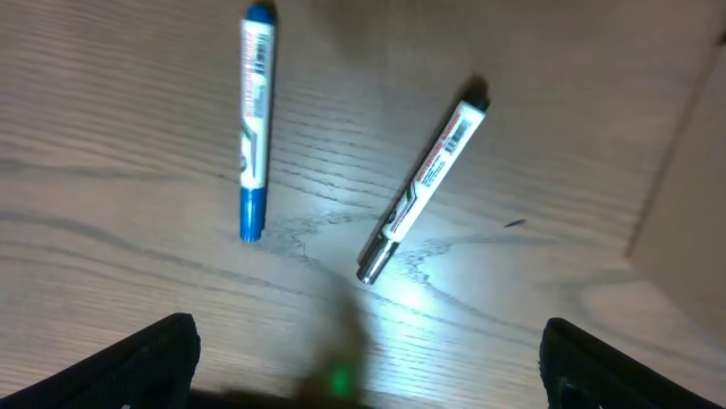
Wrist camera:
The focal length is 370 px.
Picture the gripper moving 0.2 metres forward the way it points: would its fingertips end up short of the black pen at (422, 181)? -> no
To move away from the blue pen at (255, 125), should the gripper go up or down in the image? -> down
For the black pen at (422, 181), the stationary target, which direction must the blue pen at (255, 125) be moved horizontally in the image? -> right
